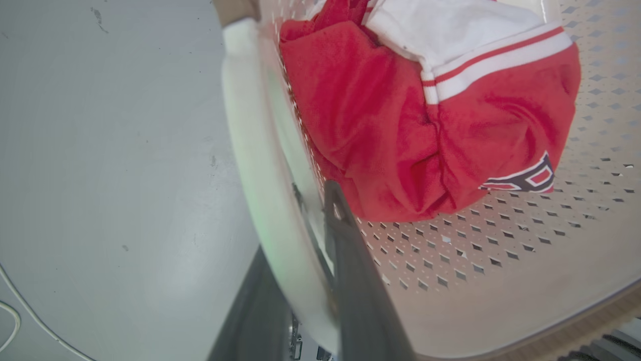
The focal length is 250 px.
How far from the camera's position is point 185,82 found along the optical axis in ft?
1.289

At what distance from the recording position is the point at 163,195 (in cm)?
43.6

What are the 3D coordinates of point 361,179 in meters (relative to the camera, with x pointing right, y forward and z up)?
(0.029, 0.173, 0.001)

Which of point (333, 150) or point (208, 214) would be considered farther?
point (208, 214)

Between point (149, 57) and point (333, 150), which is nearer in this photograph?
point (333, 150)

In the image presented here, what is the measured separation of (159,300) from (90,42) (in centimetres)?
47.6

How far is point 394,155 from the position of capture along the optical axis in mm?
160

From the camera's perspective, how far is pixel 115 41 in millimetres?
362

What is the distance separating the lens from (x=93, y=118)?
0.385 metres

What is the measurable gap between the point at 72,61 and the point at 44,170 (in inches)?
7.55

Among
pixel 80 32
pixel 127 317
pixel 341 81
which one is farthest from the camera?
pixel 127 317

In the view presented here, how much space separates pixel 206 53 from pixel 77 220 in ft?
1.231

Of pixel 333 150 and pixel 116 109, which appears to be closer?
pixel 333 150

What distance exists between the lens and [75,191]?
41.1 centimetres

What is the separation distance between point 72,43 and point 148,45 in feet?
0.380

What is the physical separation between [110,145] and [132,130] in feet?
0.154

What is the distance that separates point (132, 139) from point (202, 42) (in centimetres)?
20.0

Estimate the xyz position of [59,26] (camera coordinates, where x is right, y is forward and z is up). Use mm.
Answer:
(-401, 343, 236)

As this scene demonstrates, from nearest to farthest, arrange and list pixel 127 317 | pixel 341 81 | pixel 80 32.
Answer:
pixel 341 81
pixel 80 32
pixel 127 317

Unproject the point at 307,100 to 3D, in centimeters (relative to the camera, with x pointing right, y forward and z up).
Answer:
(-0.9, 17.7, 5.8)

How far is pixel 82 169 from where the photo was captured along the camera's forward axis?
0.403 m

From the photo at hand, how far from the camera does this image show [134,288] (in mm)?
476

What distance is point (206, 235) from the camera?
1.544 ft
